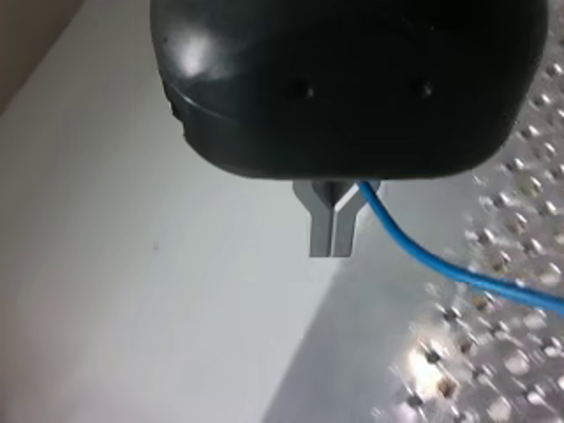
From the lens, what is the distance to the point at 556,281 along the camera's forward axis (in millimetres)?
215

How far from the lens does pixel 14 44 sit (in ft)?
6.654

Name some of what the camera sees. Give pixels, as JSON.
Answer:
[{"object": "thin blue cable", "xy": [471, 279]}]

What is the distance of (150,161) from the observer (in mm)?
1446

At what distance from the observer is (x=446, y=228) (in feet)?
0.821

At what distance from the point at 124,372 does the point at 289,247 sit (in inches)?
17.11

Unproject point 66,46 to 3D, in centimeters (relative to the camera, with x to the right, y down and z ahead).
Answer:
(-82.2, -62.7, 207.8)

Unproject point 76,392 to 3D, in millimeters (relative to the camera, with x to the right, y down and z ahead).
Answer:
(-439, 387, 1143)

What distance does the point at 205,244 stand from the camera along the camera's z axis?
46.81 inches

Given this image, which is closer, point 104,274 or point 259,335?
point 259,335

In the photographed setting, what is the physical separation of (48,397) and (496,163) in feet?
3.881

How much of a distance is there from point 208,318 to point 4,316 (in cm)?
65.1

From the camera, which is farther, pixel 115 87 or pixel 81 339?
pixel 115 87

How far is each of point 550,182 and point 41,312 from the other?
1.329 meters

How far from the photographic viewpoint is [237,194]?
1.220 m

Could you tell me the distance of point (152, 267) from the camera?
48.50 inches

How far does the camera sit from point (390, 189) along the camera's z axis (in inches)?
10.87
